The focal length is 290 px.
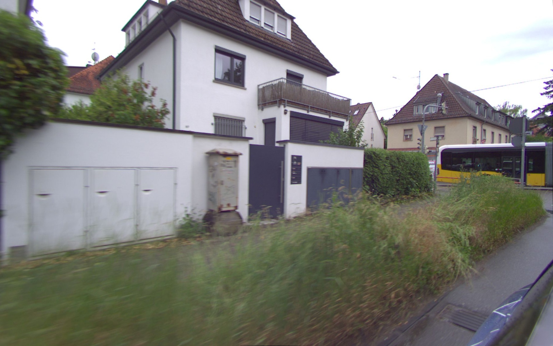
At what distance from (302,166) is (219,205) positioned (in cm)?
285

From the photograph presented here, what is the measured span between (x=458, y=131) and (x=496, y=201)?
3339 centimetres

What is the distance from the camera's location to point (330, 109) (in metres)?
15.4

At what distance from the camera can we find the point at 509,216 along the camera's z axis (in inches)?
235

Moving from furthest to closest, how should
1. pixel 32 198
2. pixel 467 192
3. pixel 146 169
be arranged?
pixel 467 192, pixel 146 169, pixel 32 198

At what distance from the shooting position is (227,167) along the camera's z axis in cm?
552

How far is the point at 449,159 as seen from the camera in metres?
23.5

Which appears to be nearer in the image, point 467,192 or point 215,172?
point 215,172

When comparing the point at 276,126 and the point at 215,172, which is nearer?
the point at 215,172

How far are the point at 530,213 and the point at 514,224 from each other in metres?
1.90

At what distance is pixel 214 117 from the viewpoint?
12.7 metres

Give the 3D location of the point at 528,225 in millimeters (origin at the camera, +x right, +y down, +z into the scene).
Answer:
(6509, 1351, 7264)

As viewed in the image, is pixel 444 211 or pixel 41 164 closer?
pixel 41 164

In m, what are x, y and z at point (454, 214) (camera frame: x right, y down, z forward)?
(3.77, 0.89, 5.92)

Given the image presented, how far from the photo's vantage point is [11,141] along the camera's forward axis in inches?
142

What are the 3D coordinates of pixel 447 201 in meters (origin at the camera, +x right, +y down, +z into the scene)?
(3.94, 0.68, 6.44)

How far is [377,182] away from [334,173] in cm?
271

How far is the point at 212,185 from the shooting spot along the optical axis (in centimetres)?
564

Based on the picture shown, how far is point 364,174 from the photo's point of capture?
31.6ft

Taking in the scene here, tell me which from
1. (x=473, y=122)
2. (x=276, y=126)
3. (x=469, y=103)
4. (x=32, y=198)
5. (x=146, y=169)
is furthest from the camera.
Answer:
(x=469, y=103)

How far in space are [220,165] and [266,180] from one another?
171cm

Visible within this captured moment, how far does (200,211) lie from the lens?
18.7 ft

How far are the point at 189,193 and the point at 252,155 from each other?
172 cm
